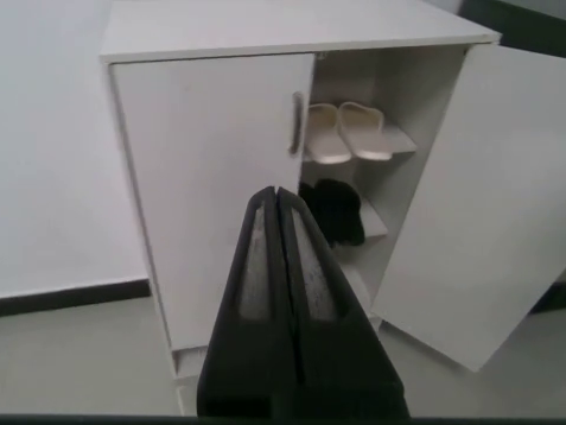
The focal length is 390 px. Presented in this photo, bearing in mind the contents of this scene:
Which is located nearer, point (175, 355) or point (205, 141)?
point (205, 141)

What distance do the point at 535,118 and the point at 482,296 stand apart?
302mm

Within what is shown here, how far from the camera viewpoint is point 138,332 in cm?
87.6

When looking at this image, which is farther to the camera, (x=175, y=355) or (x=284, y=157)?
(x=175, y=355)

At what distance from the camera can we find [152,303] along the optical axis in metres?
0.936

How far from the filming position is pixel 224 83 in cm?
41.0

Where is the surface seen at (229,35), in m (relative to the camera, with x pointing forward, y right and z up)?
(0.410, -0.057, 0.187)

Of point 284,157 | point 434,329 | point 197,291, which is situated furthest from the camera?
point 434,329

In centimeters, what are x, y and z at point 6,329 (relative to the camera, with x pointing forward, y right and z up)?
(83.9, -64.3, -27.2)

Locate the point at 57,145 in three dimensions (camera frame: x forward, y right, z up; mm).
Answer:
(648, -396, 118)

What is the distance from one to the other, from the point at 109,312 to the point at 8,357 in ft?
0.750

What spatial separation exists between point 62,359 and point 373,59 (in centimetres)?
88.8

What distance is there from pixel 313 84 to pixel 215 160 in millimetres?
335

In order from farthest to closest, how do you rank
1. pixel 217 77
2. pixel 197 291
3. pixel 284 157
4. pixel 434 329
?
pixel 434 329 → pixel 197 291 → pixel 284 157 → pixel 217 77

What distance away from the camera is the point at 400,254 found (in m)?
0.701

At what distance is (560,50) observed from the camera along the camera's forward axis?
1.802 feet

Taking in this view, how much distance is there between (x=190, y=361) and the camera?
81.7 cm

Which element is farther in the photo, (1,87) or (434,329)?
(434,329)

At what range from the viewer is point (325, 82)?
2.393 feet

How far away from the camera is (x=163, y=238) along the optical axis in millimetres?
519

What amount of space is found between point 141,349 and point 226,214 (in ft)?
1.658

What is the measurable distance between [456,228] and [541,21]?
303mm

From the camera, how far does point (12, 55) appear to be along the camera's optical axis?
0.547 meters
